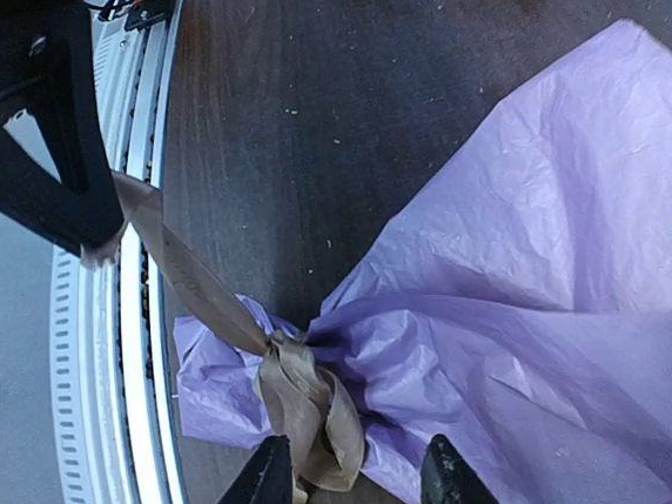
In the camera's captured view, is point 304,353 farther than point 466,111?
No

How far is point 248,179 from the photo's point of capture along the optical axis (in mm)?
309

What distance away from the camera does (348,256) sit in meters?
0.275

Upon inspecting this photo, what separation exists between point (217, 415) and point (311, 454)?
5.8cm

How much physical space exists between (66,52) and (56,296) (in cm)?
29.7

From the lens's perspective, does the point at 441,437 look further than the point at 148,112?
No

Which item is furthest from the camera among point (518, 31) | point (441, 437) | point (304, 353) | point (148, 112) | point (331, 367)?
point (148, 112)

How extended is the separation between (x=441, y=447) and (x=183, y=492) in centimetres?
24.3

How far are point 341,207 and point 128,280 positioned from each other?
184 millimetres

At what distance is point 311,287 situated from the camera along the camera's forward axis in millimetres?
272

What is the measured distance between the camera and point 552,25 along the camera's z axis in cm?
31.7

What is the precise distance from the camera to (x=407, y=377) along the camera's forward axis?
177 millimetres

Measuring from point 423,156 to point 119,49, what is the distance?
40.0 centimetres

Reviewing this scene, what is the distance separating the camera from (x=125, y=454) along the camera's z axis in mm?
252

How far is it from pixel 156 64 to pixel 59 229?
380 mm

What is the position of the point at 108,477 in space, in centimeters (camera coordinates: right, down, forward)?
(-18.0, 17.8, 24.5)

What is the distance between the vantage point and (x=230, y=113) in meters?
0.335

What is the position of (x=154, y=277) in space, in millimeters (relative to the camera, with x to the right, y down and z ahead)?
(-144, 21, 294)

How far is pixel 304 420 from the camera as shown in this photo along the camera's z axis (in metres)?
0.174

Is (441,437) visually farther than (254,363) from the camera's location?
No

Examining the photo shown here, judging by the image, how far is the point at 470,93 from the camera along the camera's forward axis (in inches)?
11.92

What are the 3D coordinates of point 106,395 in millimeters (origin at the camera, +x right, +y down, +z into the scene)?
(-183, 114, 267)

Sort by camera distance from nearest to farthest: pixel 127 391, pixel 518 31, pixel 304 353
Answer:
pixel 304 353, pixel 127 391, pixel 518 31
